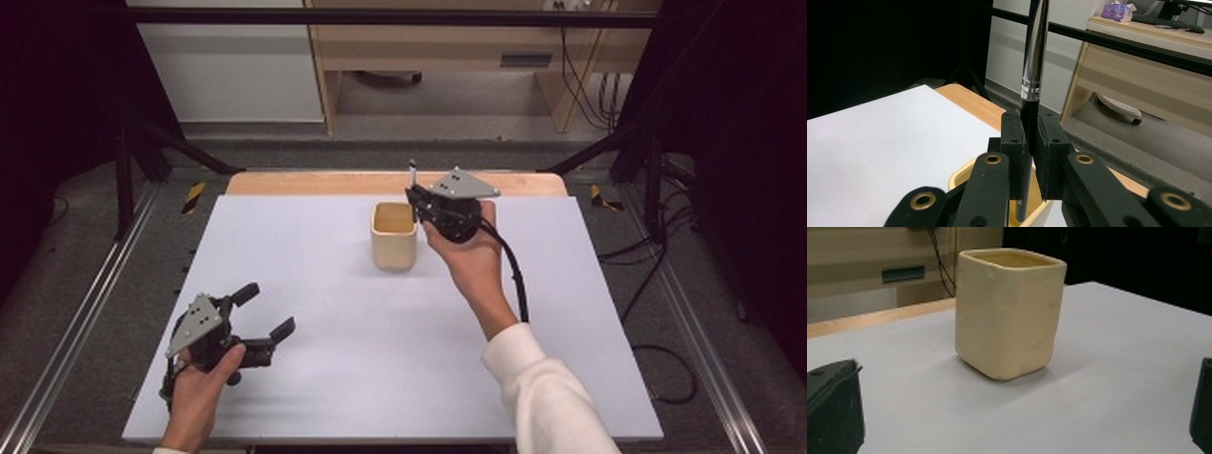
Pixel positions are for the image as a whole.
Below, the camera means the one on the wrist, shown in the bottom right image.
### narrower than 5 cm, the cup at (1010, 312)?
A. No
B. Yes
A

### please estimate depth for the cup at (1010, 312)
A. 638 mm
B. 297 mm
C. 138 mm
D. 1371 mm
B

